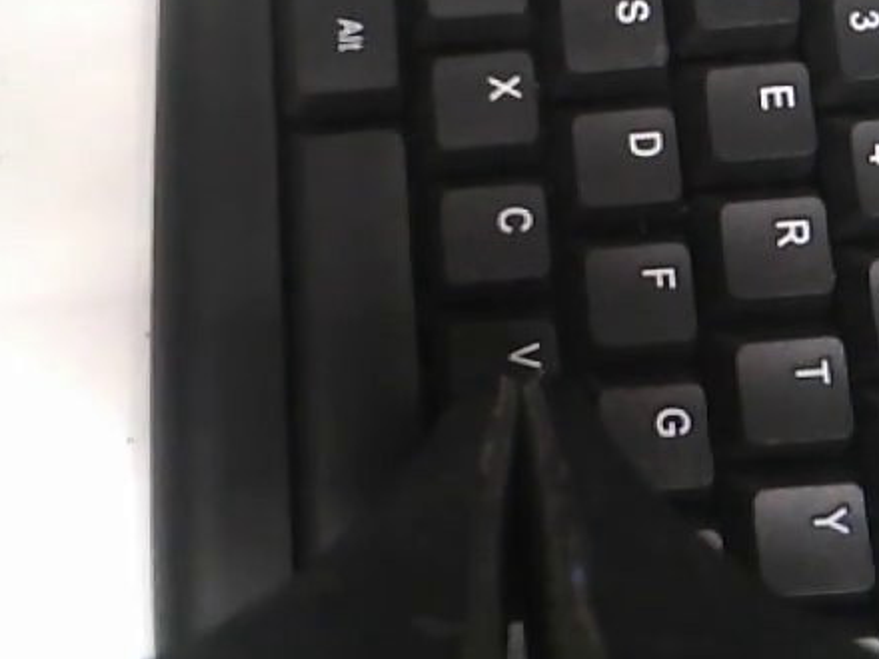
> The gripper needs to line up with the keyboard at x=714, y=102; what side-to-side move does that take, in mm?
right by 28 mm
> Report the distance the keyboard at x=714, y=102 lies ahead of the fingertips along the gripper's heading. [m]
0.034 m
